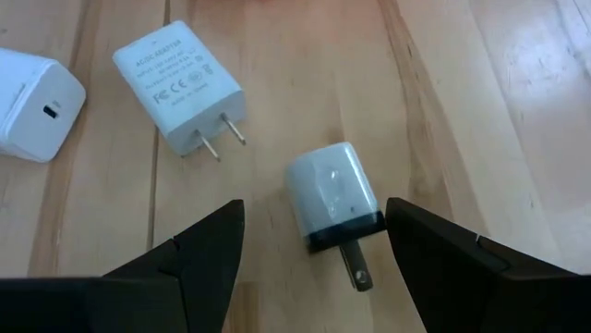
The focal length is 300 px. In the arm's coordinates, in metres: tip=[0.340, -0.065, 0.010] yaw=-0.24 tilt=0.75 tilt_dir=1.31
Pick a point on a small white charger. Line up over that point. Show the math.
Small white charger: pixel (330, 196)
Going straight down, the gripper lands at: (324, 217)
Offset right in the image ≈ 0.001 m
Offset up in the image ≈ 0.008 m
Image right, in the arm's axes = (cos(yaw), sin(yaw)) = (cos(-0.24), sin(-0.24)) = (0.971, -0.238)
Image up, in the arm's axes = (-sin(yaw), cos(yaw)) = (0.238, 0.971)
Move = offset right · image right + offset up · image up = 0.001 · (0.971, -0.238) + 0.008 · (0.238, 0.971) = (0.003, 0.008) m
Target = tip + move = (0.340, -0.065) + (0.003, 0.008) = (0.343, -0.057) m
Length of the move = √(0.003² + 0.008²) = 0.009 m
Lined up before moving (within 0.02 m)? 0.009 < 0.02, so yes
